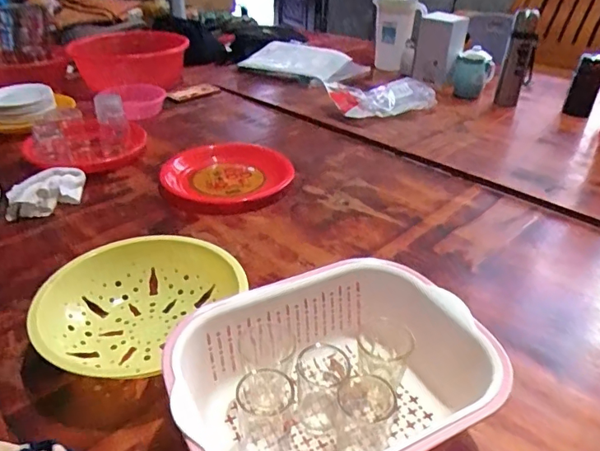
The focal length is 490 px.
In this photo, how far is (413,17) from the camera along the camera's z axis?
1.57 metres

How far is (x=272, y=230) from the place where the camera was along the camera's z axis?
815mm

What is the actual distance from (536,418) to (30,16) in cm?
175.5

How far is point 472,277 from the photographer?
75.4 centimetres

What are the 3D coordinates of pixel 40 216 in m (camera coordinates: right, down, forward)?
(-0.461, -0.016, 0.865)

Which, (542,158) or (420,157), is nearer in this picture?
(420,157)

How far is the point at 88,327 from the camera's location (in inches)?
25.02

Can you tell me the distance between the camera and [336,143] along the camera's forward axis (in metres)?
1.21

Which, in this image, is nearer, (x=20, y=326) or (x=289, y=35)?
(x=20, y=326)

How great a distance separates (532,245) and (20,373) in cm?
78.1

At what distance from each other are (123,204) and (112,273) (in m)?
0.27

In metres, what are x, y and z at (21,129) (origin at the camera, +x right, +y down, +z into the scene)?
(-0.661, -0.227, 1.156)

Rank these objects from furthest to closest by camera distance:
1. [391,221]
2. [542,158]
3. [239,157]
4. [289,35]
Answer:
[289,35], [542,158], [239,157], [391,221]

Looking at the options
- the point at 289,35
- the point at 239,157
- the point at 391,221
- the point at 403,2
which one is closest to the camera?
the point at 391,221

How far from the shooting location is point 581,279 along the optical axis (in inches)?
30.30

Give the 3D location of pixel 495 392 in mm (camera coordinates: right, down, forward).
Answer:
(172, 146, 428)

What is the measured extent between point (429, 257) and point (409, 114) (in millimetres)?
644

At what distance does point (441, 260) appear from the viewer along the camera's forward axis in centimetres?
78.9

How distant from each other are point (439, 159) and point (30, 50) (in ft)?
4.01

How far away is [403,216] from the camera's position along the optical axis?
89.3 centimetres

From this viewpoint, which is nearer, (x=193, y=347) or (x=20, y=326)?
(x=193, y=347)

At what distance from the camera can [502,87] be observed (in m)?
1.36

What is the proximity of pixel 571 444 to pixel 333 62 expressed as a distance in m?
1.35
